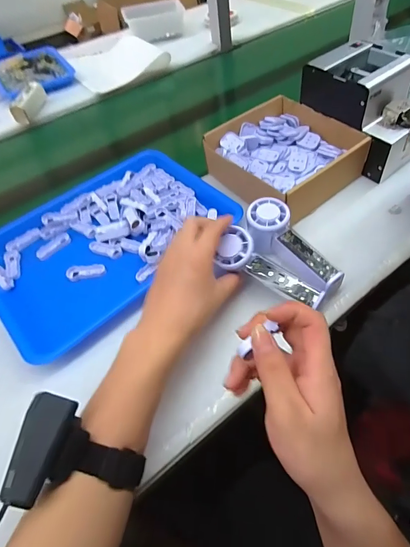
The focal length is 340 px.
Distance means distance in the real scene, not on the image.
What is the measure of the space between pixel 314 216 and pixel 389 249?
11.5 cm

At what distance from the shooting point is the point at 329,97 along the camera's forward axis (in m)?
0.550

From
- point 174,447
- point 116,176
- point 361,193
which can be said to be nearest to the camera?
point 174,447

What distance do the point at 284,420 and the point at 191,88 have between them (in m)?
1.003

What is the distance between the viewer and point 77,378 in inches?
16.36

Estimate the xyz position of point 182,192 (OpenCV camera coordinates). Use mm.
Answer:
(-36, -136, 568)

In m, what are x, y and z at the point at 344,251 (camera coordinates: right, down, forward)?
(0.195, -0.031, 0.459)

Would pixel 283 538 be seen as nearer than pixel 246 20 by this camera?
Yes

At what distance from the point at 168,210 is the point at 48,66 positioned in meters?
0.684

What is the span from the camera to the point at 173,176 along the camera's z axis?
58.8 centimetres

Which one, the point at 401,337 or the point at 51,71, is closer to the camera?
the point at 401,337

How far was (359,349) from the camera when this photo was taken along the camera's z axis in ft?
1.602

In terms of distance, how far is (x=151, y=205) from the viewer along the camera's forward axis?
0.542 meters

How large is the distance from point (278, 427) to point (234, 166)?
0.399 m

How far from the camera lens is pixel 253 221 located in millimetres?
447

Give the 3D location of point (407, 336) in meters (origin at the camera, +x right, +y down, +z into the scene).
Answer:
(0.277, 0.086, 0.446)

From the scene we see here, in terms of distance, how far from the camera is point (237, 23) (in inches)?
38.27

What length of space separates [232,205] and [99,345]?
26.9 cm

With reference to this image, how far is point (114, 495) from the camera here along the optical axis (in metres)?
0.283

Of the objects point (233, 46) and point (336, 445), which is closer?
point (336, 445)

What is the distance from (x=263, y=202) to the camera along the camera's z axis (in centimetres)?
46.1

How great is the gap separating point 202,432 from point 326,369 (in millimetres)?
167

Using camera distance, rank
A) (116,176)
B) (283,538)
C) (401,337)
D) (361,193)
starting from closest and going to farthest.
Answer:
(283,538) < (401,337) < (361,193) < (116,176)
